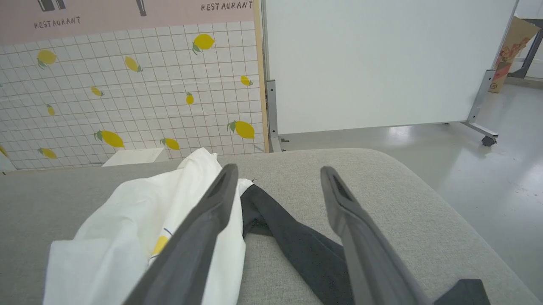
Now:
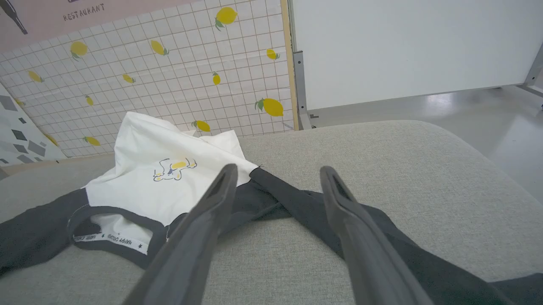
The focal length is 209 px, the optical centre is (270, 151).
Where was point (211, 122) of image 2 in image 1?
[180, 140]
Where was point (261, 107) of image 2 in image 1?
[233, 129]
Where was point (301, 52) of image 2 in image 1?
[273, 81]
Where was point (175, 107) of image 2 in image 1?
[145, 123]
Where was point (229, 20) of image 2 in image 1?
[206, 46]
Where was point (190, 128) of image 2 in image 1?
[158, 145]
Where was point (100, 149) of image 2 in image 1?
[56, 162]
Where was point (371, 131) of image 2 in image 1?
[329, 157]
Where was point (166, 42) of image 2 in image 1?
[141, 59]
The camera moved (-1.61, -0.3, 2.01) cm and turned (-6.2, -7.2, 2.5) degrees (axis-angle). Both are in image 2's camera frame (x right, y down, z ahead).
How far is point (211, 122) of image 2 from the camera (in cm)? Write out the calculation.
Same point in image 1: (180, 140)
Lens distortion: small
Without the rotation = (180, 140) rotated by (6.2, 7.2, -2.5) degrees = (208, 121)
Parallax in x = 208 - 211 = -3 px, too small to triangulate
Depth ~ 94.2 cm
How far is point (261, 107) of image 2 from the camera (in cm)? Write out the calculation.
Same point in image 1: (233, 129)
Lens distortion: small
Without the rotation = (233, 129) rotated by (6.2, 7.2, -2.5) degrees = (258, 107)
Parallax in x = 258 - 261 = -3 px, too small to triangulate
Depth ~ 88.8 cm
